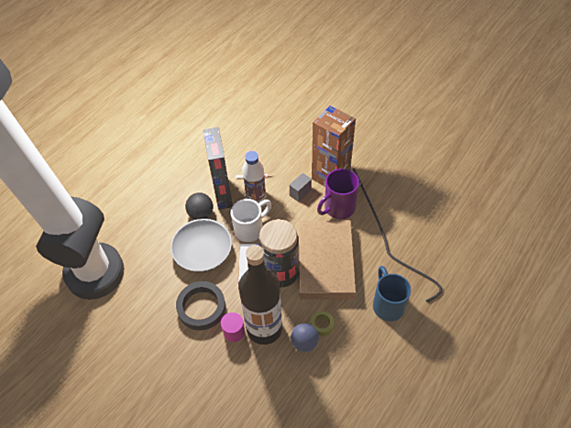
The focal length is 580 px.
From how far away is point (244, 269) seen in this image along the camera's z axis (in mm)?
1248

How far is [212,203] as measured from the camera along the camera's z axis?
4.407 ft

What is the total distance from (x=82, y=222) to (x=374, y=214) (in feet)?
2.141

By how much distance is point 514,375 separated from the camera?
44.96 inches

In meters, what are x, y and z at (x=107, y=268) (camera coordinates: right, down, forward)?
(-0.393, 0.120, 1.257)

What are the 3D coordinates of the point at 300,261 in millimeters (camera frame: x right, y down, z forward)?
(31, 104, 1265)

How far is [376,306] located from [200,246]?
419mm

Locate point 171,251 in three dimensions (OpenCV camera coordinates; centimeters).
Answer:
(-25.5, 8.4, 128.2)

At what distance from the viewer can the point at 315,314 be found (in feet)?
3.944

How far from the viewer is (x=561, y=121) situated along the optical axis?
152.2cm

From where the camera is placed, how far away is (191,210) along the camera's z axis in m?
1.323

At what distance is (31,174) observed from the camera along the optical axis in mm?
966

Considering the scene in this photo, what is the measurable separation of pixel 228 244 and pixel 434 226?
0.473 m

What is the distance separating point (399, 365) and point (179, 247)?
1.770 ft

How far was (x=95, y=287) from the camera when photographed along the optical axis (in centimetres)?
123.1

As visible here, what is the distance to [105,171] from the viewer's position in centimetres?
146.4

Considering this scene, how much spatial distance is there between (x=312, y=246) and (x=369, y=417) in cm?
37.6
